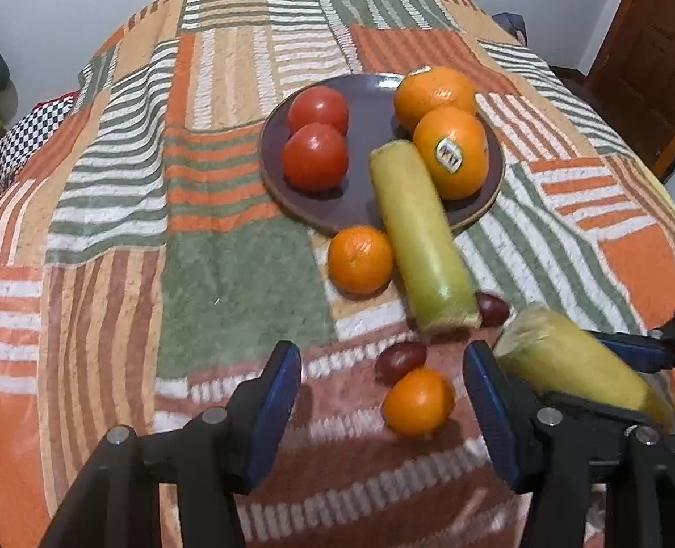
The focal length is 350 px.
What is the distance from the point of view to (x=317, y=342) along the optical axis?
0.18m

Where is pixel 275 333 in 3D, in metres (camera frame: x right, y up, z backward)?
(-0.034, -0.032, -0.187)

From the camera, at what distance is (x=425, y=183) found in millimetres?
182

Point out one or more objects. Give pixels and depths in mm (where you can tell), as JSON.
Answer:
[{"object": "striped patchwork spread", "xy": [99, 234], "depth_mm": 225}, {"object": "purple plate", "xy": [366, 200]}, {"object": "dark plum", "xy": [400, 354], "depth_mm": 165}]

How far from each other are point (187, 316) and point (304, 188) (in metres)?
0.11

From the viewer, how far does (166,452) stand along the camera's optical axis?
68 mm

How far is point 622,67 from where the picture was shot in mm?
1212

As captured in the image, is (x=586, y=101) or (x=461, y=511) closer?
(x=461, y=511)

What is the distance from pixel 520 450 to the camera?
63 mm

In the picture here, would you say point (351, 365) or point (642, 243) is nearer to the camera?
point (351, 365)

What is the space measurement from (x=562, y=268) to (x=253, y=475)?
216 mm

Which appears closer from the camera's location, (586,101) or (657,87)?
(657,87)

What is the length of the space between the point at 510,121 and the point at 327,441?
32.0 cm

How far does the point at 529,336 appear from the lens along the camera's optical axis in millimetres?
130

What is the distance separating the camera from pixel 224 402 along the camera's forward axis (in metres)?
0.16

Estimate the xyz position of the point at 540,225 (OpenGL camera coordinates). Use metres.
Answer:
(0.141, 0.033, -0.212)

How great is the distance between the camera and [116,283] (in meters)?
0.21

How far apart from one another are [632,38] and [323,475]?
229.9 centimetres
